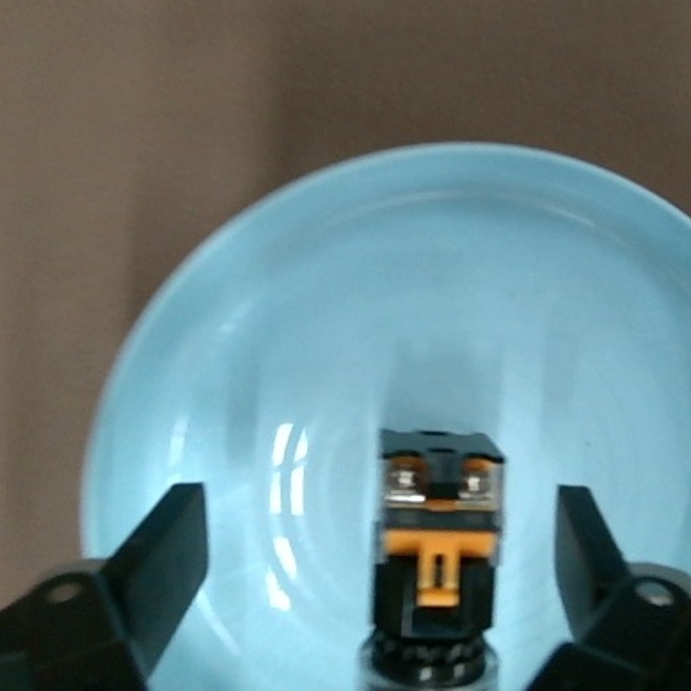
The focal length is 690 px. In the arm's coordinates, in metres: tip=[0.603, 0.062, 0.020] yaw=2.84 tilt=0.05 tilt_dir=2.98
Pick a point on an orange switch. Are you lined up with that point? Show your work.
Orange switch: at (437, 551)
Going straight down, the gripper lands at: (381, 532)
Offset right in the image ~ 0.012 m
Offset up in the image ~ 0.002 m
Image right, in the arm's axes = (cos(yaw), sin(yaw)) = (cos(2.84), sin(2.84)) = (-0.955, 0.297)
Image up, in the arm's axes = (-sin(yaw), cos(yaw)) = (-0.297, -0.955)
Move = offset right * image right + offset up * image up = 0.012 * (-0.955, 0.297) + 0.002 * (-0.297, -0.955) = (-0.012, 0.002) m
Target = tip + move = (0.603, 0.062) + (-0.012, 0.002) = (0.591, 0.064) m
Distance to move = sqrt((-0.012)**2 + 0.002**2) = 0.012 m
Lined up (within 0.02 m)? 0.012 < 0.02, so yes
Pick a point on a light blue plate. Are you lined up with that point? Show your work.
Light blue plate: at (615, 338)
Going straight down, the gripper lands at: (381, 532)
Offset right in the image ~ 0.063 m
Offset up in the image ~ 0.042 m
Image right, in the arm's axes = (cos(yaw), sin(yaw)) = (cos(2.84), sin(2.84)) = (-0.955, 0.297)
Image up, in the arm's axes = (-sin(yaw), cos(yaw)) = (-0.297, -0.955)
Move = offset right * image right + offset up * image up = 0.063 * (-0.955, 0.297) + 0.042 * (-0.297, -0.955) = (-0.073, -0.021) m
Target = tip + move = (0.603, 0.062) + (-0.073, -0.021) = (0.530, 0.041) m
Distance to move = sqrt((-0.073)**2 + (-0.021)**2) = 0.076 m
Lined up (within 0.02 m)? 0.076 >= 0.02, so no
